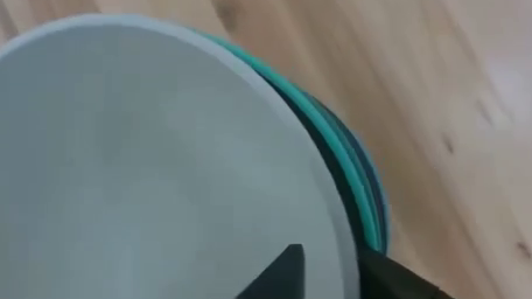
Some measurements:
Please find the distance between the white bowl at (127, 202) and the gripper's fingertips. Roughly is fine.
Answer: 9 centimeters
